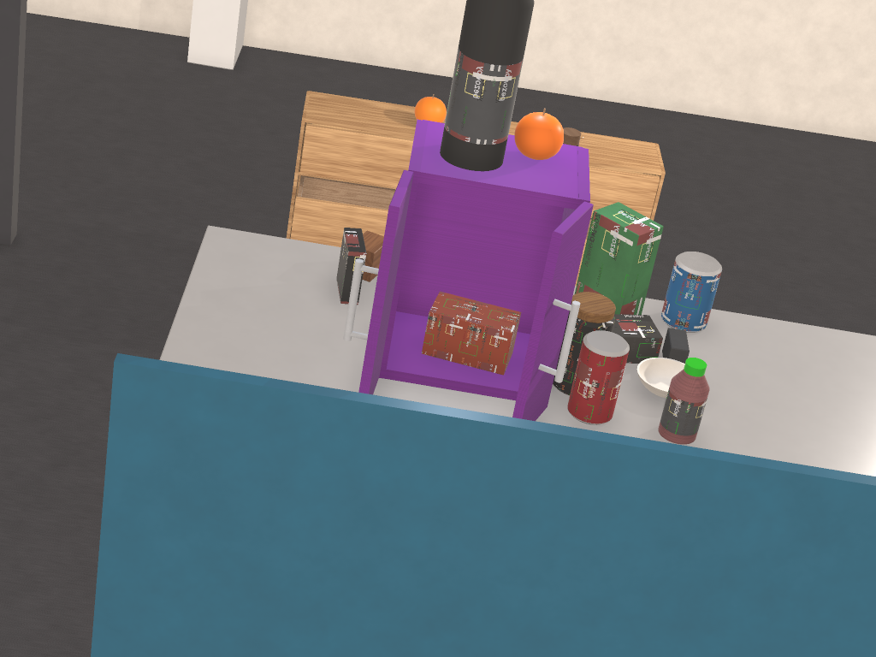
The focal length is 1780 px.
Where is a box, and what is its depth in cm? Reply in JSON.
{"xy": [346, 262], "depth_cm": 266.6}
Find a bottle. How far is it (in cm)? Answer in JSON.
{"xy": [685, 403], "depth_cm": 248.2}
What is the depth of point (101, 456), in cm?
380.9
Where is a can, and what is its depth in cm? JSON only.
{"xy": [691, 292], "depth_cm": 275.7}
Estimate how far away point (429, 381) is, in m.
2.54
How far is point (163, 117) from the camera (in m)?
5.30
